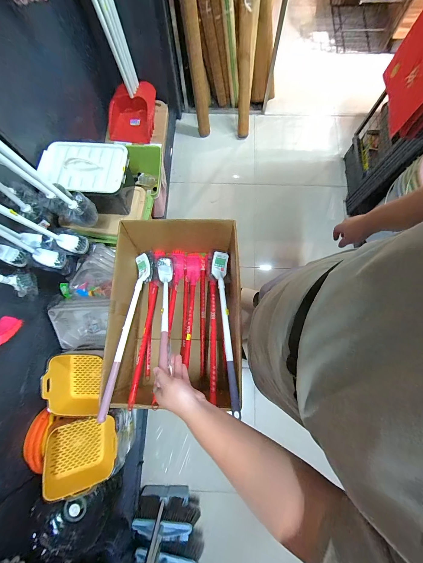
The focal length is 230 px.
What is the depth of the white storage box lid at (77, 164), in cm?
94.4
